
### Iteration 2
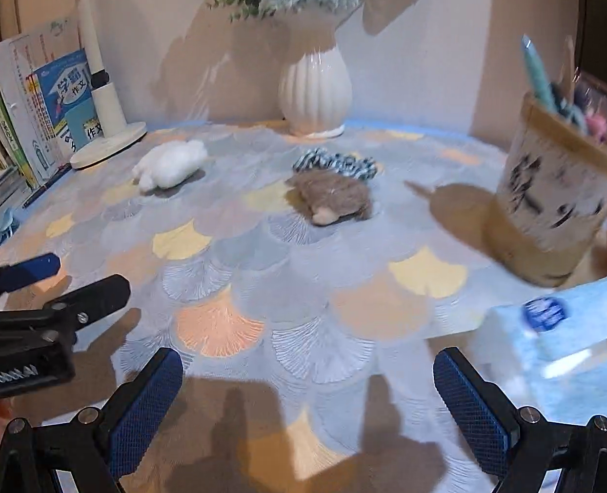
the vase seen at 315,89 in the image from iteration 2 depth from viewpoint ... 0.312m

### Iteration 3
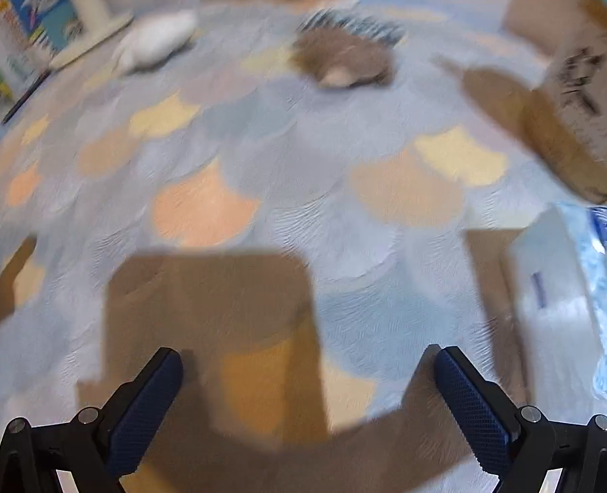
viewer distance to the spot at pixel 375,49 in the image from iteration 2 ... 0.346m
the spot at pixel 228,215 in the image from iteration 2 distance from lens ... 0.253m

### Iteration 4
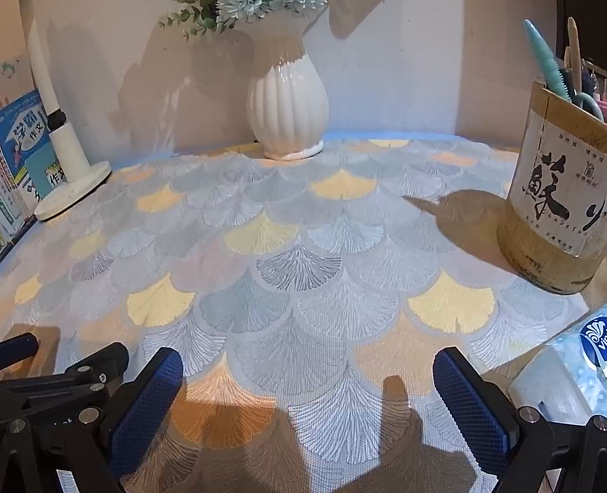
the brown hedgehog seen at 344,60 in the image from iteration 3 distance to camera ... 0.151m
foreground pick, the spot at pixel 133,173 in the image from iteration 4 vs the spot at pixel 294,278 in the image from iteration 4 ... the spot at pixel 294,278 in the image from iteration 4
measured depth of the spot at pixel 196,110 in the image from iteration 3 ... 0.174m
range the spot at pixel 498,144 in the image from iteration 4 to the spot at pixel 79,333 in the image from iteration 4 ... 0.528m
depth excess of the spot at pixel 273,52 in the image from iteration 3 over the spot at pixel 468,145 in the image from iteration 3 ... 0.049m
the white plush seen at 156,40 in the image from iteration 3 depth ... 0.182m
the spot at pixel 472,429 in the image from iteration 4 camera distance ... 0.067m
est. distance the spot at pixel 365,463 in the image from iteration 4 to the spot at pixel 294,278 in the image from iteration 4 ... 0.120m
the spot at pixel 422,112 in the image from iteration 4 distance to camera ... 0.367m
